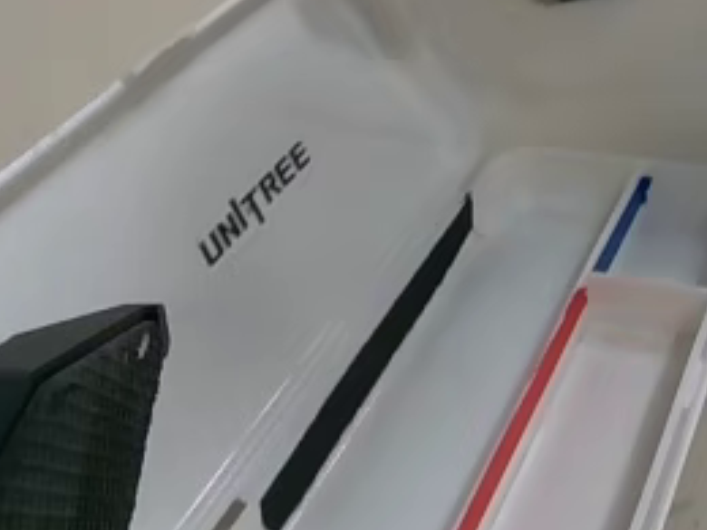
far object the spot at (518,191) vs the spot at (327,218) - The spot at (518,191)
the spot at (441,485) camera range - 24cm
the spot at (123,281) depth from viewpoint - 22cm
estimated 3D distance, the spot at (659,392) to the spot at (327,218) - 9cm
